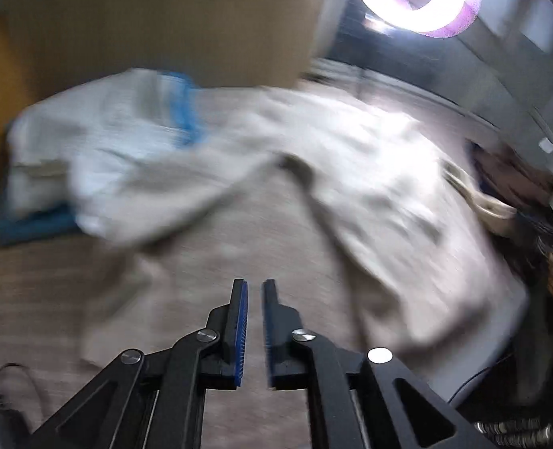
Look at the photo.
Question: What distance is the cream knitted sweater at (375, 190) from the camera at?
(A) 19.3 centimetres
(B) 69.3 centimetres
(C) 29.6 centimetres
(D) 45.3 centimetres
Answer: (C)

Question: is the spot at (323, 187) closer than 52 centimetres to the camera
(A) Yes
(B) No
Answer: (A)

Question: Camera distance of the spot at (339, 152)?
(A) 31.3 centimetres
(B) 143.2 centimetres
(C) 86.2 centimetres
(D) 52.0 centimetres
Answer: (A)

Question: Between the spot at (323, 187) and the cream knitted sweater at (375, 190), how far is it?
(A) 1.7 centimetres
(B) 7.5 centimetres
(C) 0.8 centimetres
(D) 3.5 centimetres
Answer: (B)

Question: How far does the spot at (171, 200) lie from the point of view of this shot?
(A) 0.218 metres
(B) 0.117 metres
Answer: (A)

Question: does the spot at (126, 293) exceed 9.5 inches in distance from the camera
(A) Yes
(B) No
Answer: (B)

